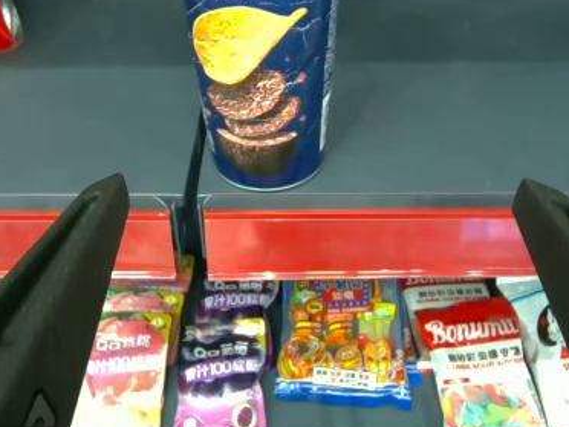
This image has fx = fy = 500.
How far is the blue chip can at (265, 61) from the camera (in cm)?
23.7
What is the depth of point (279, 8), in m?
0.209
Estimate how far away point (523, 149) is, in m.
0.301
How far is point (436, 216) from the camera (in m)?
0.267
